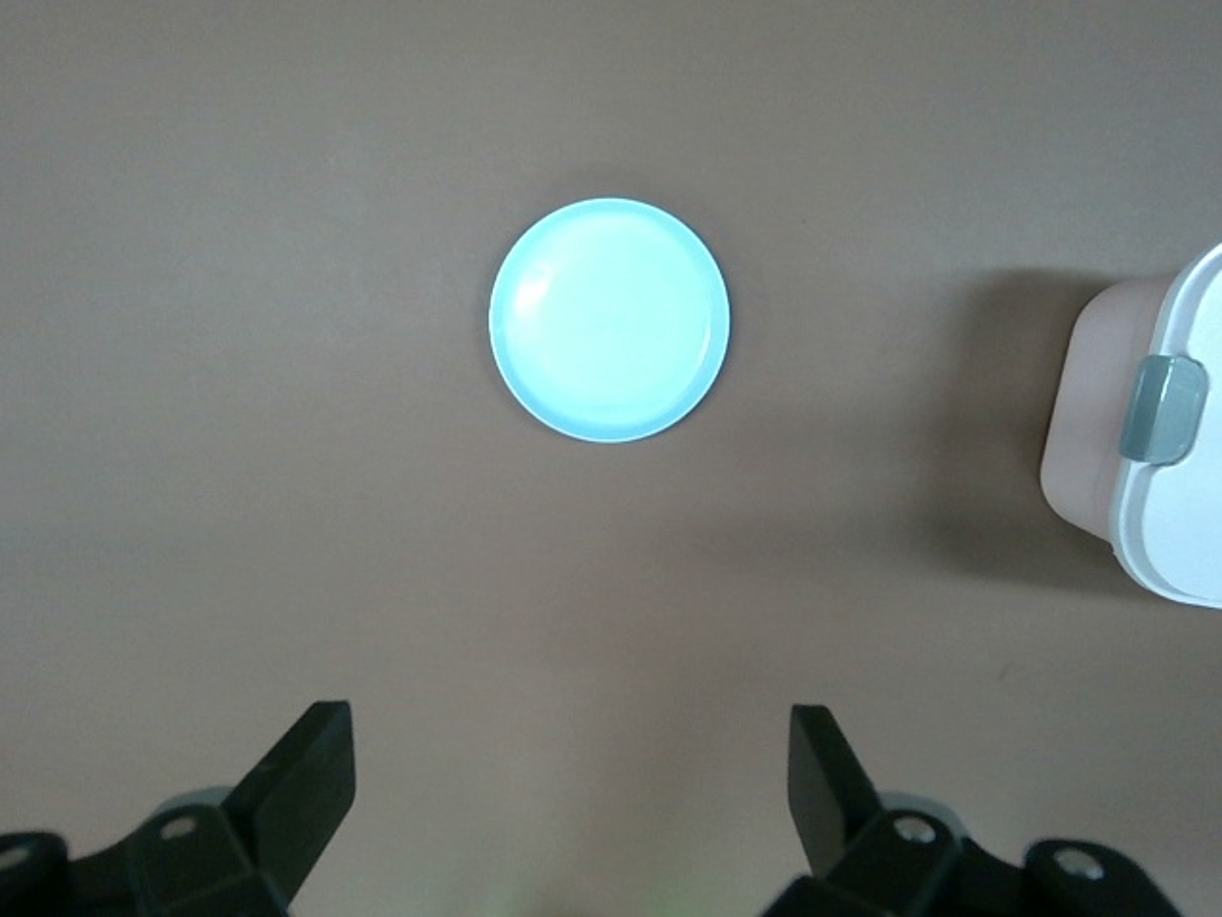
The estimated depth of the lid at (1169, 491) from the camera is 45.6 cm.
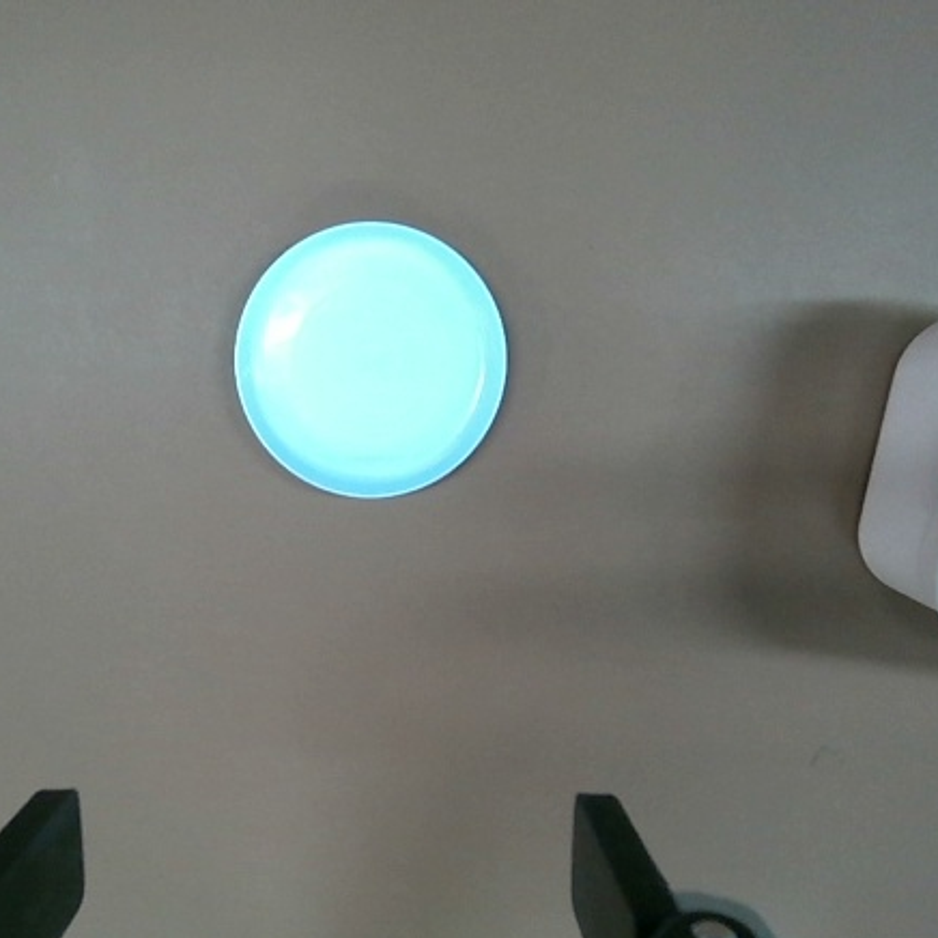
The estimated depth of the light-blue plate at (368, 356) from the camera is 58.3 cm.
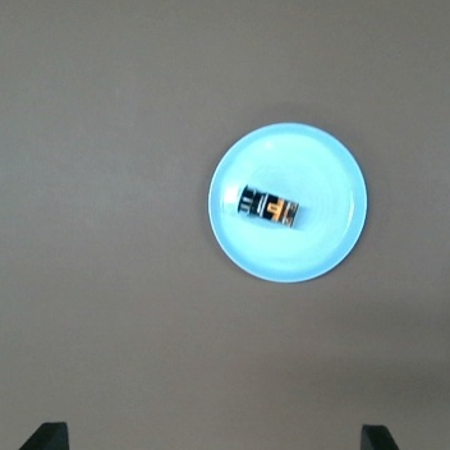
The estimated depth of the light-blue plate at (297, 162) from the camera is 59.4 cm.
